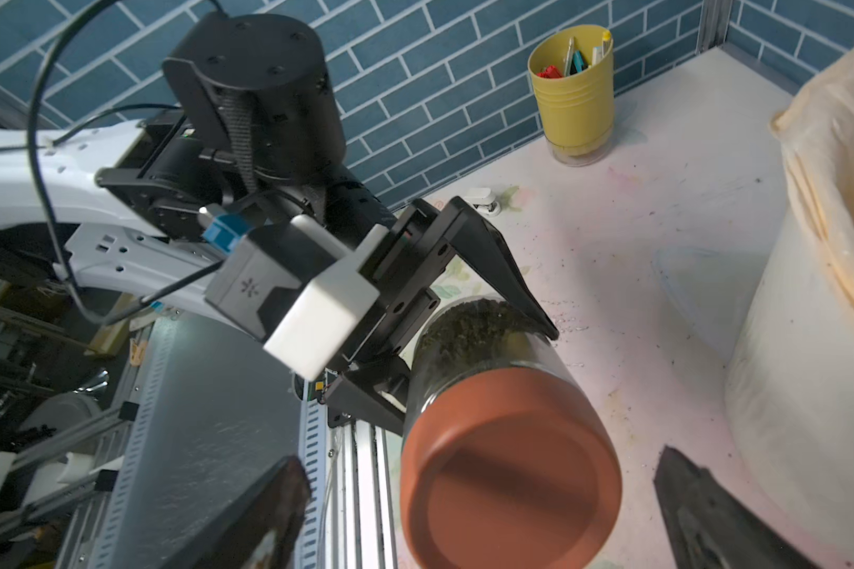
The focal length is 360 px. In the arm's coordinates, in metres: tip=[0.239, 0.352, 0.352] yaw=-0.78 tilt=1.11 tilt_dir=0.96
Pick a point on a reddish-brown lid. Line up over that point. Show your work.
Reddish-brown lid: at (509, 480)
Going straight down, the gripper lands at: (499, 480)
Error right in the picture ≈ 0.002 m
Error up in the picture ≈ 0.001 m
Picture right, in the arm's axes = (cos(yaw), sin(yaw)) = (cos(-0.78), sin(-0.78)) = (0.711, -0.703)
Picture up, in the arm's axes = (-sin(yaw), cos(yaw)) = (0.703, 0.711)
Move = error right * picture right + error up * picture up = 0.002 * (0.711, -0.703) + 0.001 * (0.703, 0.711) = (0.002, -0.001) m
New position = tip + move = (0.239, 0.352) + (0.002, -0.001) = (0.241, 0.351) m
Length of the move = sqrt(0.002^2 + (-0.001)^2) = 0.002 m
Lined up to begin with (within 0.02 m)? 0.002 < 0.02, so yes
